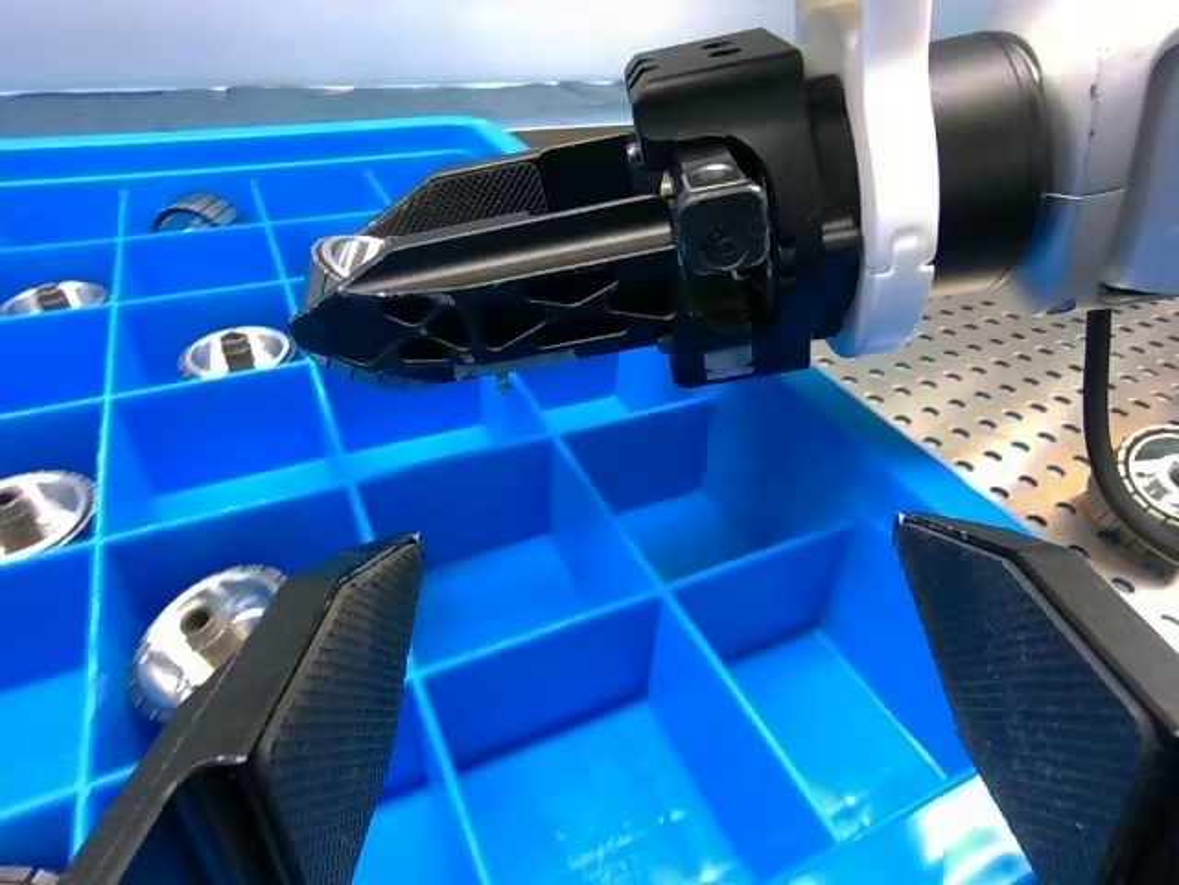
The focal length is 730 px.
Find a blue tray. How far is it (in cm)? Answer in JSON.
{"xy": [673, 677], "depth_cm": 16.2}
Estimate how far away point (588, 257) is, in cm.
12.0
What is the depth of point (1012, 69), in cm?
12.0
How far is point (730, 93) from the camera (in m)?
0.119
